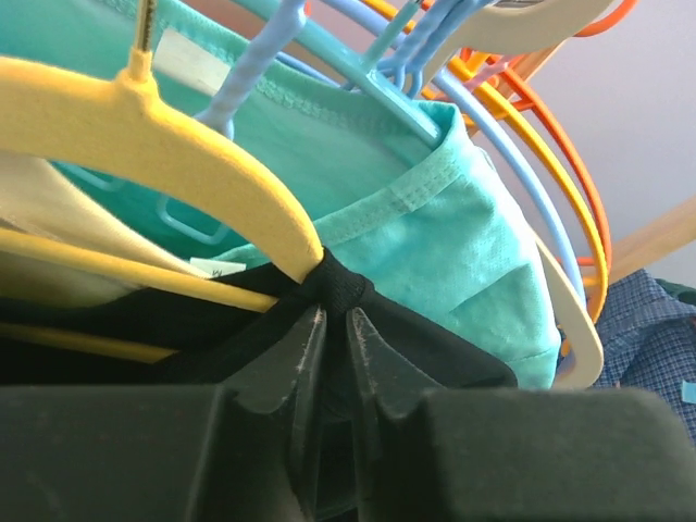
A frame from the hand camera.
(1) Guess how far the surface at (465,250) is from the lens. Answer in cm. Number only.
Solution: 15.4
(2) The surface at (197,238) vs the surface at (30,287), which is nearer the lens?
Solution: surface at (30,287)
(3) How much distance lies between the surface at (177,95) and the surface at (467,149), point to point (cm)? Number only.
Solution: 10.5
